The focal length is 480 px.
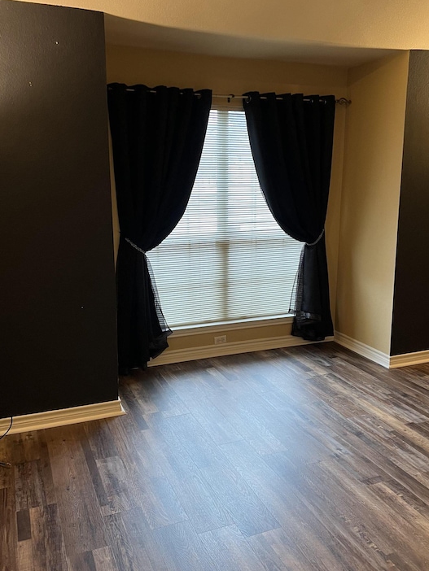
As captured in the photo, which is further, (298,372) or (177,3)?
(298,372)

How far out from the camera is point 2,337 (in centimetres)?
280

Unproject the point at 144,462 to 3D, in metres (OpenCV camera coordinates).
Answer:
(-0.37, 0.94, 2.58)

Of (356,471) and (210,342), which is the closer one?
(356,471)

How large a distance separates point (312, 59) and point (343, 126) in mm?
658

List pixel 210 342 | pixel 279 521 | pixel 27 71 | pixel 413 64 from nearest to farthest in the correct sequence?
pixel 279 521 < pixel 27 71 < pixel 413 64 < pixel 210 342

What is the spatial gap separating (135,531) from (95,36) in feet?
8.43

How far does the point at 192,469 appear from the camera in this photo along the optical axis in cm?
252

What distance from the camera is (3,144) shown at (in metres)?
2.63

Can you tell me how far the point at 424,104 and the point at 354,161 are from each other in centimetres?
72

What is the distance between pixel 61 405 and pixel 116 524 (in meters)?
1.05

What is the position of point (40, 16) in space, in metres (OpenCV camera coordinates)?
(-0.95, -1.46, 2.58)

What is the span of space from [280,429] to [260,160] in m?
2.12

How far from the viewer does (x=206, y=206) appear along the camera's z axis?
12.8 ft

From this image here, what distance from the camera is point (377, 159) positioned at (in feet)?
12.5

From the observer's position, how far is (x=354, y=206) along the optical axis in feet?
13.6

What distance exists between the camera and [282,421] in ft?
9.85

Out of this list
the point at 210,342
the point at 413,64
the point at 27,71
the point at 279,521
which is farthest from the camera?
the point at 210,342

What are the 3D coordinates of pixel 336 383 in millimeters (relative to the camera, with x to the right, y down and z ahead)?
(909, 728, 3574)

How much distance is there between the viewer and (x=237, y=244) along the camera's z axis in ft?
13.4

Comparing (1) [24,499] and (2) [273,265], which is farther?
(2) [273,265]

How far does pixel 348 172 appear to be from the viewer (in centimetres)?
418

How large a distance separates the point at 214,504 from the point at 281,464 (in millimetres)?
475
